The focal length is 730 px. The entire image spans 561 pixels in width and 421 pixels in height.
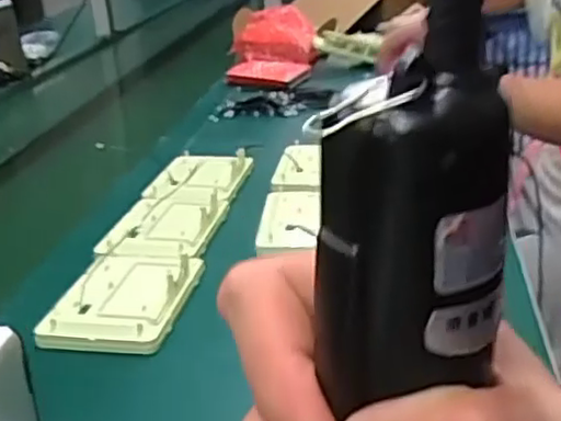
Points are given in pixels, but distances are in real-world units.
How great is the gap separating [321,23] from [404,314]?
1444mm

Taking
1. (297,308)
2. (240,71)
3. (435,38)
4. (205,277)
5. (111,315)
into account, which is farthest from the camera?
(240,71)

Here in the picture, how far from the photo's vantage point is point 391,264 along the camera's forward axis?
14.4cm

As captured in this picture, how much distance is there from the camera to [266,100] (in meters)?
1.128

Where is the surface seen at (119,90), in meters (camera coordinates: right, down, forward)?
(-0.327, -0.244, 1.491)

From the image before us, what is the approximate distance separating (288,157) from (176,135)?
0.806ft

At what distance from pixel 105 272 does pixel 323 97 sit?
0.614 m

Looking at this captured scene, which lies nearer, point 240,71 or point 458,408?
point 458,408

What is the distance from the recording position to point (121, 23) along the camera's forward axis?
107.93 inches

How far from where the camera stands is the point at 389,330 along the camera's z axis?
15.0cm

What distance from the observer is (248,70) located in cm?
128.0

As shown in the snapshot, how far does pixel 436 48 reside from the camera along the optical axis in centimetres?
14.2

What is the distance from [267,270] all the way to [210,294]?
1.524 feet

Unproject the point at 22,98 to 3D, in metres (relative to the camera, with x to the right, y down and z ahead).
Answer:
(-0.472, -0.205, 1.341)

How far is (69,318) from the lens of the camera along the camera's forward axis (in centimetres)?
56.8

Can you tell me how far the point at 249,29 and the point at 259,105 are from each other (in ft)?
0.897

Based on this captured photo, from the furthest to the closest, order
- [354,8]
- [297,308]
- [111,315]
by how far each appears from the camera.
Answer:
[354,8] → [111,315] → [297,308]

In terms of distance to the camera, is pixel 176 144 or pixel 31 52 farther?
pixel 31 52

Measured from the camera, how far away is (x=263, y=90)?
1.175m

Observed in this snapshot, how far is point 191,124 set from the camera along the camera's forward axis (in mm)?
1043

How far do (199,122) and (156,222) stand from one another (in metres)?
0.376

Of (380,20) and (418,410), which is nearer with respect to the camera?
(418,410)

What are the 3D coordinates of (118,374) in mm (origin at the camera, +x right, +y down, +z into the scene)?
(-130, 132, 588)
